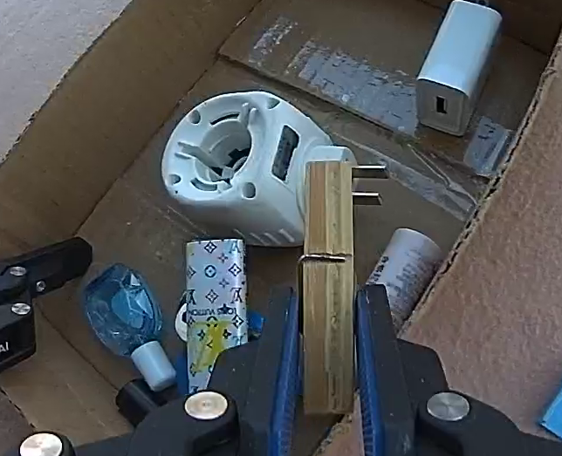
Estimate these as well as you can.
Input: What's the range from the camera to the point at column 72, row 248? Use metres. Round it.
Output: Approx. 0.23 m
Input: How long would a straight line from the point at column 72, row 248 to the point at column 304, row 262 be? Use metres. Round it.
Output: Approx. 0.15 m
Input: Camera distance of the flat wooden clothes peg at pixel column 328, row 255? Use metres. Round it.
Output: Approx. 0.12 m
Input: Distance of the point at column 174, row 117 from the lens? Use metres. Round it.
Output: Approx. 0.27 m
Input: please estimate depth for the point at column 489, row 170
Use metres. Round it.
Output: Approx. 0.22 m
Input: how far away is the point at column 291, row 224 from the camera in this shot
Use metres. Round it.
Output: Approx. 0.20 m
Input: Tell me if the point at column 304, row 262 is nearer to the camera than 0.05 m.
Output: No
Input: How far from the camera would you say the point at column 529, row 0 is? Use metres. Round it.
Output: Approx. 0.21 m
